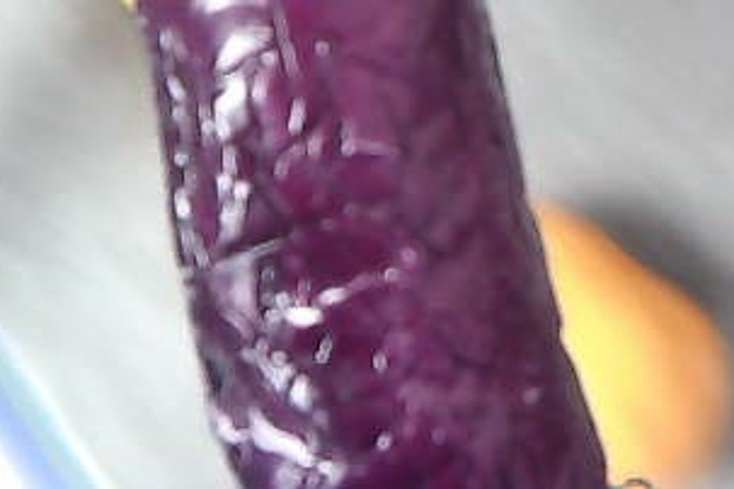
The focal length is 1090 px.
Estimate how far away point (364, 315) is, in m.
0.095
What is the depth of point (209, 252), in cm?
9.8
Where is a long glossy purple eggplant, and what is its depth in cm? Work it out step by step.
Position in the image: (405, 429)
Edges: (185, 282), (525, 207)
Size in the image = √((525 - 185)² + (282 - 207)²) = 348 px
Physical size ≈ 3.2 cm
Distance = focal length × physical size / size in the image = 1090 × 3.2 / 348 = 10.0 cm
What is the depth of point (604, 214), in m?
0.298
